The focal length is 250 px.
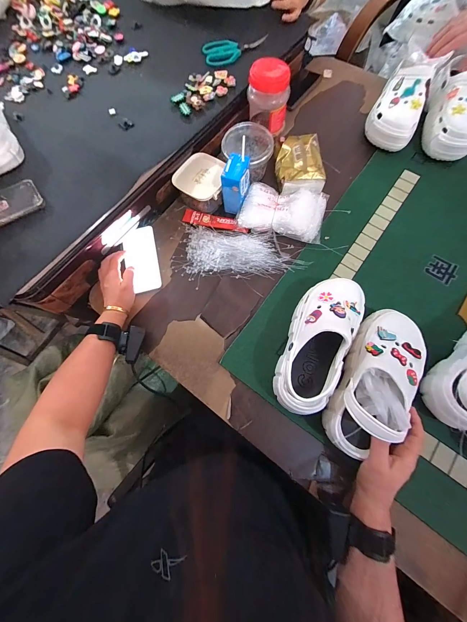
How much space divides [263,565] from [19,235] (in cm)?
68.7

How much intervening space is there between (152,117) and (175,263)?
0.318 meters

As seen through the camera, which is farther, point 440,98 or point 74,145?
point 440,98

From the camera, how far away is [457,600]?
1.231ft

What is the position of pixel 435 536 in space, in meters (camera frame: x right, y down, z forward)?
(0.314, 0.349, 0.394)

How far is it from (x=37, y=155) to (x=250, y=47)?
21.58 inches

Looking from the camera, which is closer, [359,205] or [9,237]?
[9,237]

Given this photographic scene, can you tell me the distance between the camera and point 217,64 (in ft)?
1.968

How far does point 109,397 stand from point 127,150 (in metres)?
0.554

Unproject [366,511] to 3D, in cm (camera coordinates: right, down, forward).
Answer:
(19.1, 28.7, 36.4)

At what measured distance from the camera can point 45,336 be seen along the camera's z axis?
1046 mm

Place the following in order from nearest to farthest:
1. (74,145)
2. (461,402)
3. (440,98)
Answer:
(461,402) < (74,145) < (440,98)

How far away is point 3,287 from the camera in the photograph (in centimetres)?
44.2

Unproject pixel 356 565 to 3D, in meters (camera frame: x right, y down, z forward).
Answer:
(0.172, 0.358, 0.357)

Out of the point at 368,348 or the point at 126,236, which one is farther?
the point at 126,236

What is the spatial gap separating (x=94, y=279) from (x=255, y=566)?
0.593 meters

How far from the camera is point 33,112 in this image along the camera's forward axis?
0.565 m

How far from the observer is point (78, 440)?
356 millimetres

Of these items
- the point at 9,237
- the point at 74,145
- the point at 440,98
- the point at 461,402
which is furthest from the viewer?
the point at 440,98

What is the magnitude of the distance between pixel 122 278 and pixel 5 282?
0.627 ft

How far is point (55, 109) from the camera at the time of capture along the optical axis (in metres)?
0.565

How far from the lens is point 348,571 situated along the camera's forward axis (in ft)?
1.177

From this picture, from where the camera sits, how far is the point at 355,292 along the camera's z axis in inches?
17.59
